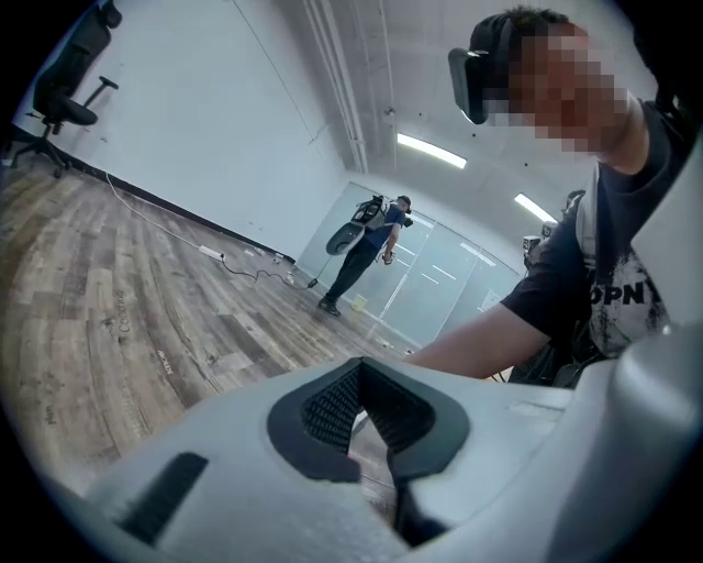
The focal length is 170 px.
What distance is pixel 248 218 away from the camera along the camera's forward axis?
2.320 metres

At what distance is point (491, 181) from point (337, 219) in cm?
344.7

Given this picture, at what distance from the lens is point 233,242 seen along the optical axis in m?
2.008

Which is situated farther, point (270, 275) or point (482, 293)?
point (482, 293)

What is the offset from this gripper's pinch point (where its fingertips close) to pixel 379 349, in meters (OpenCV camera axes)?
(0.229, 0.709, 1.581)

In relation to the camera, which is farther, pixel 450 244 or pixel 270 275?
pixel 450 244

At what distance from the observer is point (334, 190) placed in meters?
3.796

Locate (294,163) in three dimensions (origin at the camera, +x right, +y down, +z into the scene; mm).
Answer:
(-1084, -1996, 2444)

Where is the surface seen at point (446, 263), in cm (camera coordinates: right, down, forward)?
(174.9, -29.1, 302.7)

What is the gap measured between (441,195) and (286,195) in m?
3.195

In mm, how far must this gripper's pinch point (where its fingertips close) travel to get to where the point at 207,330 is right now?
733

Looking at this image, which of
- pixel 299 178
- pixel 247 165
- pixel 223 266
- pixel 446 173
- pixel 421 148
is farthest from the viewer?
pixel 446 173

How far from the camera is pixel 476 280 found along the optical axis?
2.863m

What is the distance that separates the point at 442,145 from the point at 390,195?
1.495 metres

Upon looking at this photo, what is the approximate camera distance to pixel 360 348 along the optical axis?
4.702ft

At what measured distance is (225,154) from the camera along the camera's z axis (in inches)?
57.06

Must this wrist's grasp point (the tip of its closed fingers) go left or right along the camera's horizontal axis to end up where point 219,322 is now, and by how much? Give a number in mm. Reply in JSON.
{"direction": "left", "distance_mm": 619}

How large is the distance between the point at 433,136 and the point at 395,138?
2.386 feet

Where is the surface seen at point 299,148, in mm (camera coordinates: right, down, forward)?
(-992, -2209, 2328)

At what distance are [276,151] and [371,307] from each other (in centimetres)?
318.0

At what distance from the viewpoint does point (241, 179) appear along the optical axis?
184.7cm

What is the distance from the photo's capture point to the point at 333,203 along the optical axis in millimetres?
3769

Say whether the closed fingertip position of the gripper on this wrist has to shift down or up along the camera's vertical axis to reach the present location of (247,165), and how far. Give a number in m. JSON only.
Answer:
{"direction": "up", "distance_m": 1.628}

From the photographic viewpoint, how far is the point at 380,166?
3594 mm

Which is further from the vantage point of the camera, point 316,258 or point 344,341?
point 316,258

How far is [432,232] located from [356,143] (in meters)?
2.369

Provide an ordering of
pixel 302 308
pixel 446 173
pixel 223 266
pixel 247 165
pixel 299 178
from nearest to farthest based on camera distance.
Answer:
pixel 223 266 → pixel 302 308 → pixel 247 165 → pixel 299 178 → pixel 446 173
